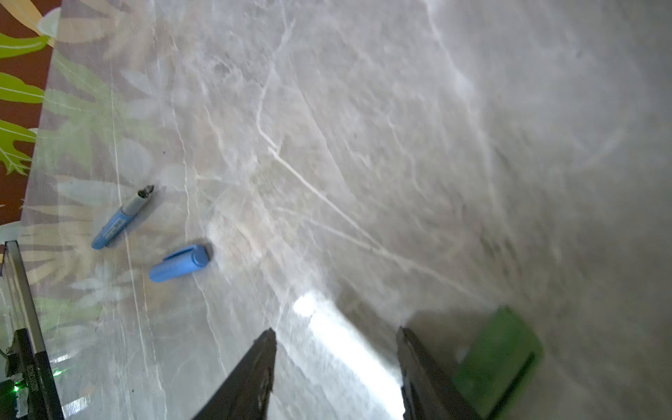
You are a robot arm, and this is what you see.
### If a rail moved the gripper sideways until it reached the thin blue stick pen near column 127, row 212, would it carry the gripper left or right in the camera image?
Left

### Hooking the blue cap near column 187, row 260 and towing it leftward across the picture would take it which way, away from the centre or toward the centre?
Away from the centre

